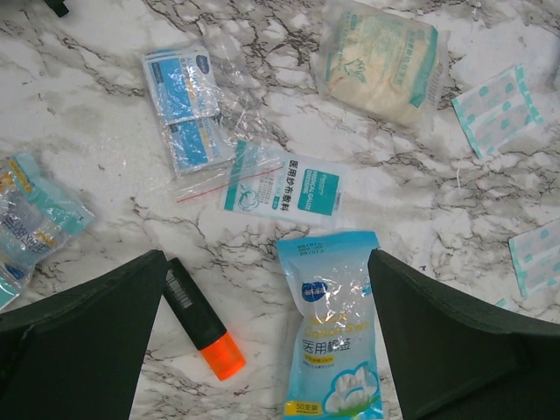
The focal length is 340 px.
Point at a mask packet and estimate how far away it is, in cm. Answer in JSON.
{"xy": [496, 111], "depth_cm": 34.0}
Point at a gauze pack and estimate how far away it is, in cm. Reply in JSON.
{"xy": [381, 65], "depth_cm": 29.2}
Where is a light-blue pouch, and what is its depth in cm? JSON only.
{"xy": [41, 218], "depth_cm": 24.3}
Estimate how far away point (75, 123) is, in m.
0.261
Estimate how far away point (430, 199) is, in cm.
32.7
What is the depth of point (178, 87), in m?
0.262
